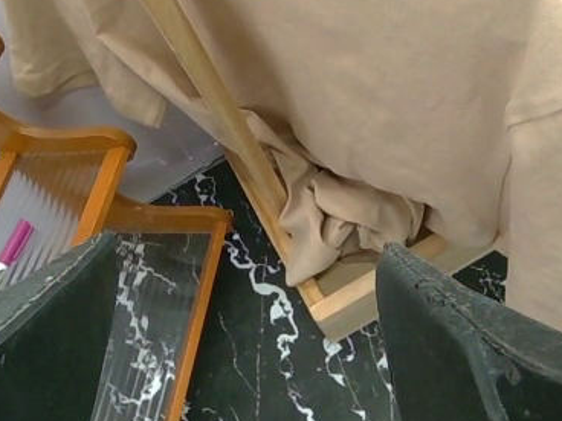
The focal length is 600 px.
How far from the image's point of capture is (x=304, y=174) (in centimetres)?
49.5

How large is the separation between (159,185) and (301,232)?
254 millimetres

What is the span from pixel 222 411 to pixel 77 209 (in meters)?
0.214

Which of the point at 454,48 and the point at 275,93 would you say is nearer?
the point at 454,48

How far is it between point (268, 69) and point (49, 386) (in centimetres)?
32.3

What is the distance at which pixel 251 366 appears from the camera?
0.541 meters

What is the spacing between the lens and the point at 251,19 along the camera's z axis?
0.335m

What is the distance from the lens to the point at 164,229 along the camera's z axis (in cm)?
63.8

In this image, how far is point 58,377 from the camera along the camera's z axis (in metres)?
0.106

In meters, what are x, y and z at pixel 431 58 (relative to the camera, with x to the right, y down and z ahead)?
(0.062, -0.063, 0.249)

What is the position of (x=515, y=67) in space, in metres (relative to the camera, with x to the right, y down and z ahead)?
(0.085, -0.052, 0.218)

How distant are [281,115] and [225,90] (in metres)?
0.100

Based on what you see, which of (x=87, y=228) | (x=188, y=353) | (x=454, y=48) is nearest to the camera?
(x=454, y=48)

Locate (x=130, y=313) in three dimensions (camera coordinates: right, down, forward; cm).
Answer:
(-15.4, 10.5, 61.0)

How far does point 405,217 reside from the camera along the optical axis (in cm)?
46.9

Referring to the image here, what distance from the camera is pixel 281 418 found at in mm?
510

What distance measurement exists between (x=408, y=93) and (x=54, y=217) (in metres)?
0.341

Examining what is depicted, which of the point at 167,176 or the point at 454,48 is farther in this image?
the point at 167,176

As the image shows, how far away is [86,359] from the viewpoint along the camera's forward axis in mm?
124

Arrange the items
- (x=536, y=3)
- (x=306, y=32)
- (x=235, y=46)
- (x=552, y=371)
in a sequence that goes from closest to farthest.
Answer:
(x=552, y=371) < (x=536, y=3) < (x=306, y=32) < (x=235, y=46)

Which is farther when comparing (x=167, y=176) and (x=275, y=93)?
(x=167, y=176)

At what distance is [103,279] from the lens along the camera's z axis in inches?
5.35

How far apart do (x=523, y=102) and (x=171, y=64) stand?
0.319 m
